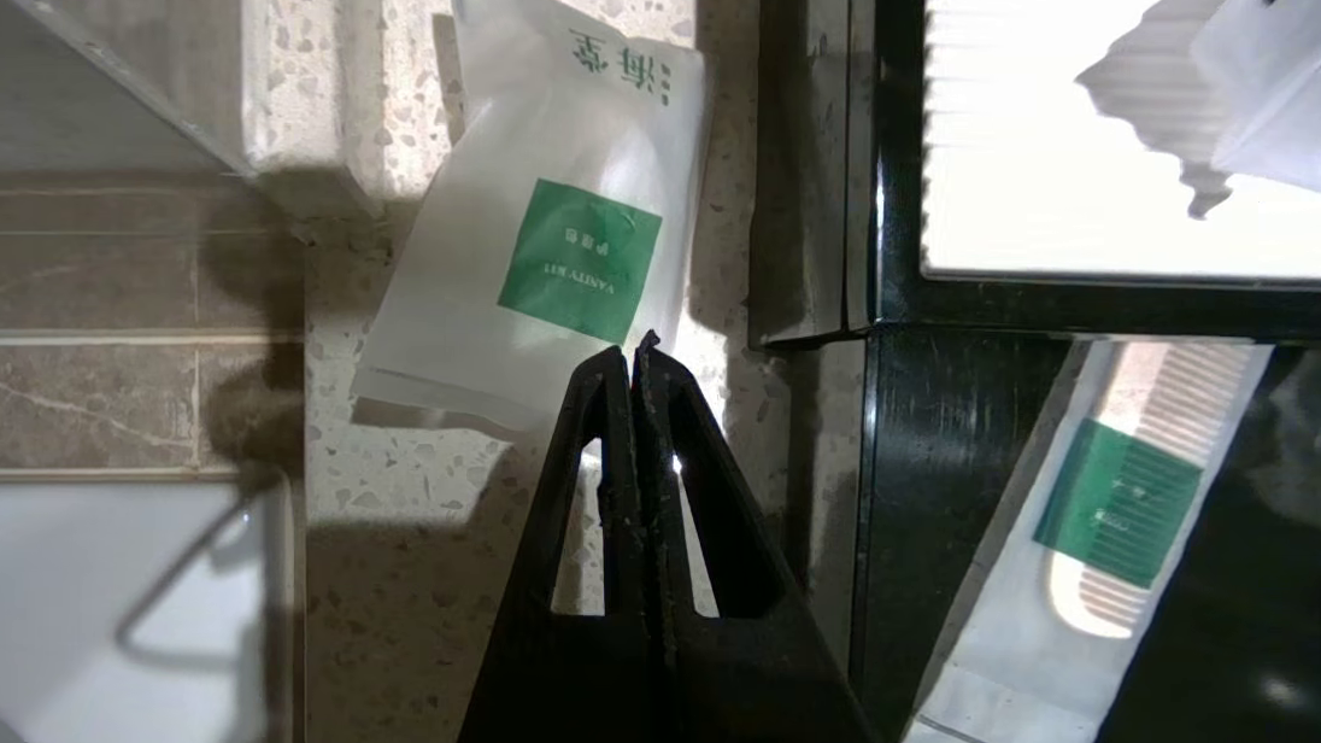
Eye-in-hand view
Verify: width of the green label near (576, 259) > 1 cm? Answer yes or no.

yes

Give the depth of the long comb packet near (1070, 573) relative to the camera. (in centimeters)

16.8 cm

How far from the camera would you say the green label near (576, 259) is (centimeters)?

16.5 cm

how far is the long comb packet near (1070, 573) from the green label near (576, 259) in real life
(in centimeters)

12.6 cm

